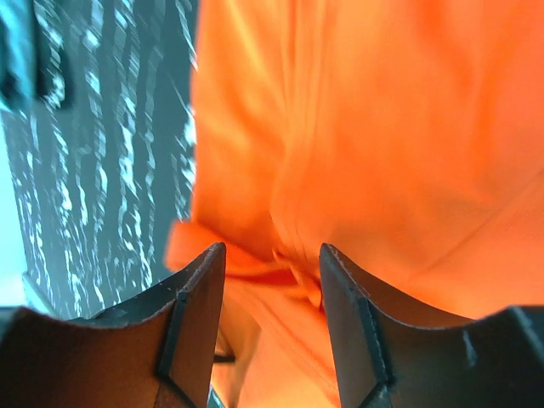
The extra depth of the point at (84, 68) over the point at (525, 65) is 21.9 centimeters.
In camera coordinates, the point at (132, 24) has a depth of 26.6 centimeters.
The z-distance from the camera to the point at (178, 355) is 7.8 centimeters.
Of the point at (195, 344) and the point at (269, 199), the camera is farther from the point at (269, 199).
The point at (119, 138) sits 32.2 centimeters from the camera.
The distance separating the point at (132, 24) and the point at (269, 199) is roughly 19.3 centimeters.
